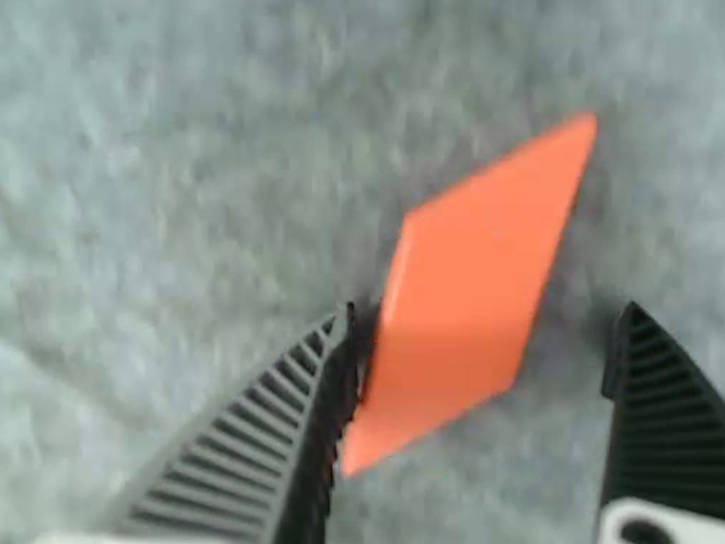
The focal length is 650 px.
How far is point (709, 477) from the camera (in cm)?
8.4
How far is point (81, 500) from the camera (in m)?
0.126
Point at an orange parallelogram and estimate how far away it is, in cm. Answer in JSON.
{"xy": [473, 256], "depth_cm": 11.1}
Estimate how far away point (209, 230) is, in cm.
11.8
